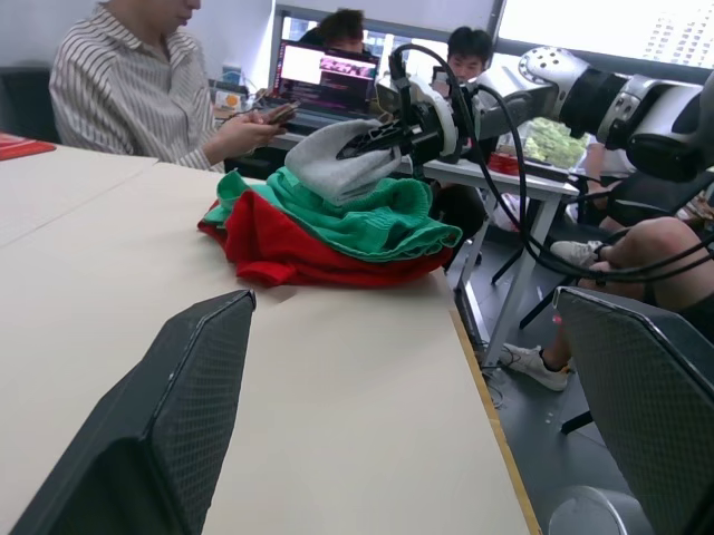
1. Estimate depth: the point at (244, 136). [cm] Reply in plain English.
The point at (244, 136) sits 95.5 centimeters from the camera.
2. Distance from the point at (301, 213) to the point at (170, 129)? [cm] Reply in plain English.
Measured in 3D, the distance from the point at (170, 129) to the point at (301, 213) is 62.7 centimeters.
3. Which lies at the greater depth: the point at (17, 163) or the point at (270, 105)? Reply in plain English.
Comparing the point at (270, 105) and the point at (17, 163), the more distant object is the point at (270, 105).
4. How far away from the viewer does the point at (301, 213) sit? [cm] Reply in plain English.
The range from the camera to the point at (301, 213) is 48.2 centimeters.
